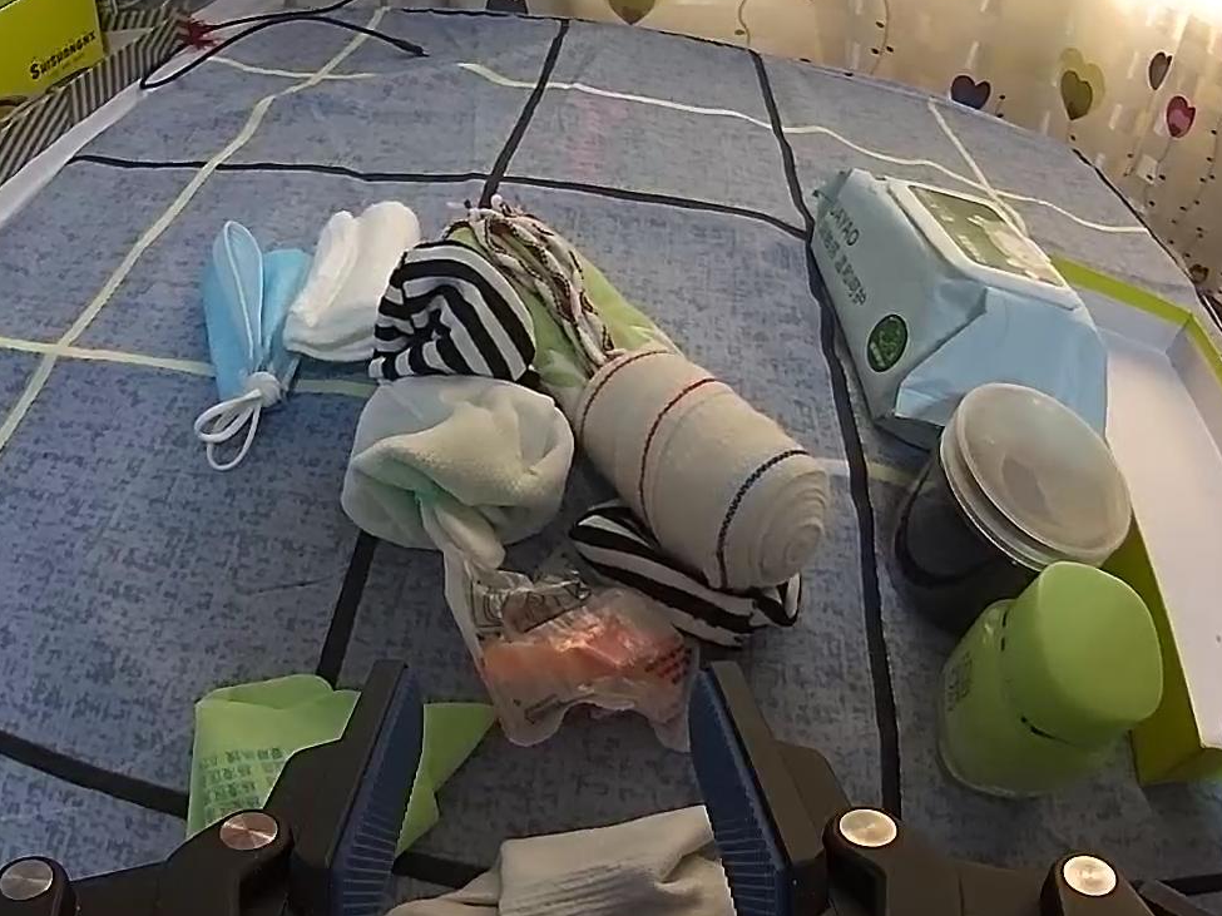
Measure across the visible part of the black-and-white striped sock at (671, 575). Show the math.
Actual size ≈ 6.8 cm
Edges: (569, 532), (788, 625)
Size in pixels = √((788 - 569)² + (625 - 532)²) = 238 px
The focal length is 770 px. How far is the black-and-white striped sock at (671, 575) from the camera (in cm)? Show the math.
Depth = focal length · actual size / size in pixels = 770 · 6.8 / 238 = 22.0 cm
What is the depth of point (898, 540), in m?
0.250
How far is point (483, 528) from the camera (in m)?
0.206
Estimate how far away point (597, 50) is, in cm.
51.3
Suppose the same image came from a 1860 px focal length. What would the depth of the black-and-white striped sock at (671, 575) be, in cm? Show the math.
Depth = focal length · actual size / size in pixels = 1860 · 6.8 / 238 = 53.1 cm
